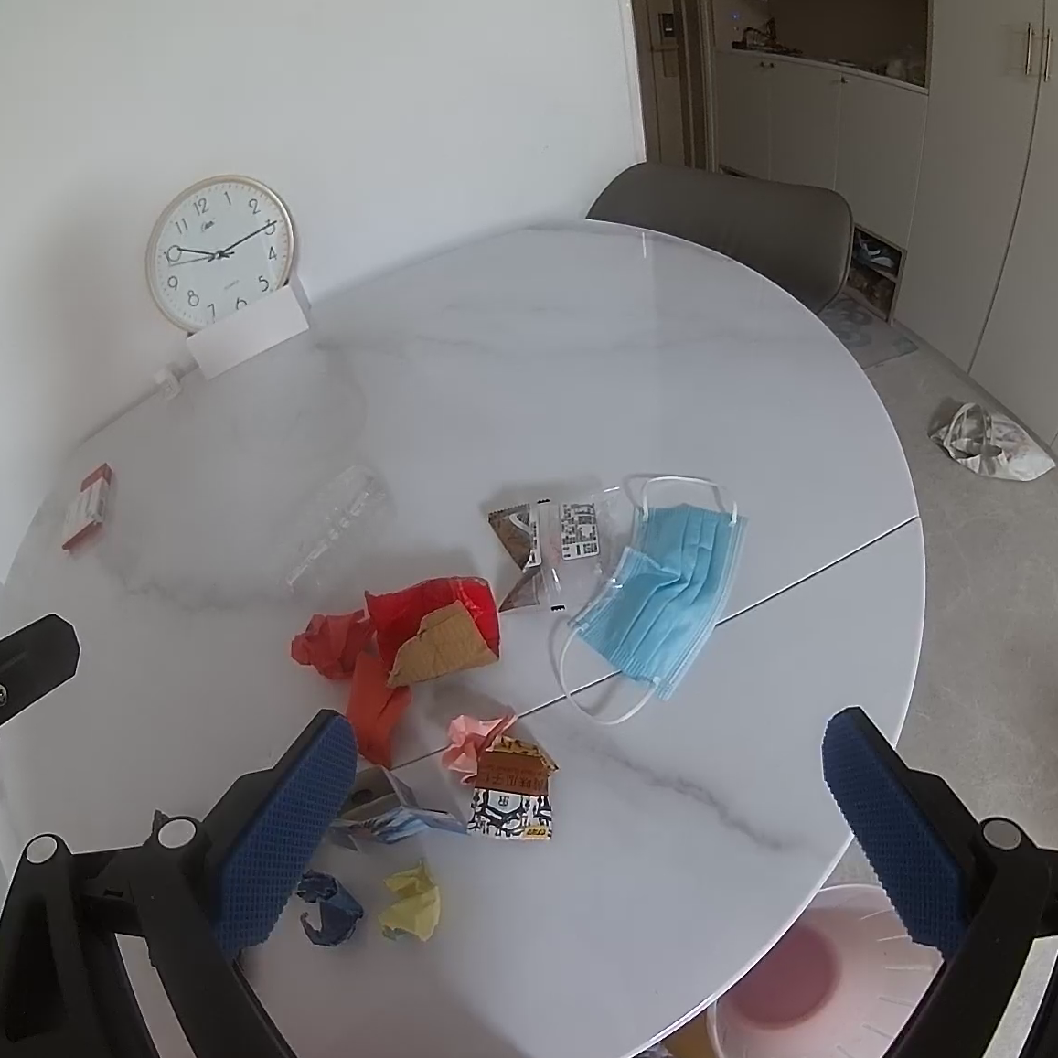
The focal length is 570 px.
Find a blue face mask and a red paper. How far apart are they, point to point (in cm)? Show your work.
Blue face mask: pixel (653, 616), depth ≈ 37.1 cm
Red paper: pixel (399, 612), depth ≈ 37.5 cm
Offset across the image ≈ 17.4 cm
Depth offset = 37.5 - 37.1 = 0.4 cm
Distance = sqrt(offset across the image^2 + depth offset^2) = sqrt(17.4^2 + 0.4^2) = 17.4 cm
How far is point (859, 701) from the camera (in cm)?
33.8
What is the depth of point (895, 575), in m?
0.389
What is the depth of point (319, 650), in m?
0.361
